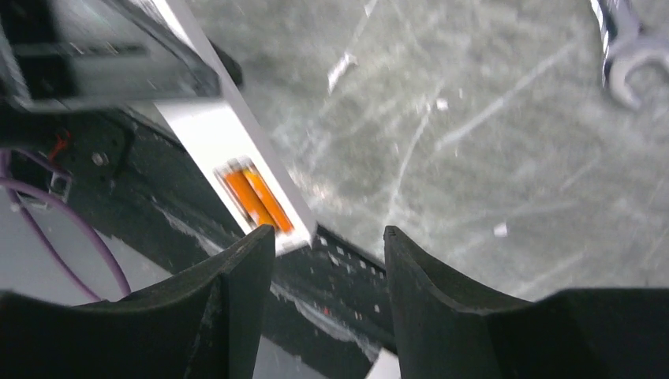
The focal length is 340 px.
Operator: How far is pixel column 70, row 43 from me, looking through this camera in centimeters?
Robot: 14.8
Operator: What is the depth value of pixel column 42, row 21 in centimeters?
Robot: 14.5
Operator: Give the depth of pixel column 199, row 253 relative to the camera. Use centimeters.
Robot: 32.7
